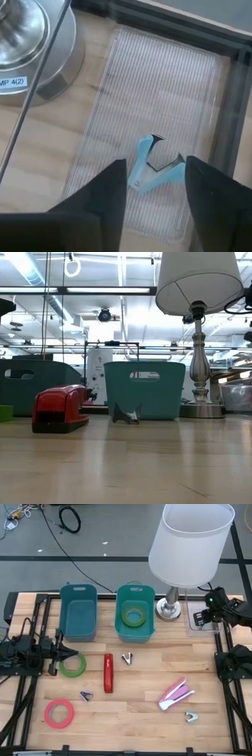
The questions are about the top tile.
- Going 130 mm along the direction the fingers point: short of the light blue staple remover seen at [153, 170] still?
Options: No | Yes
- No
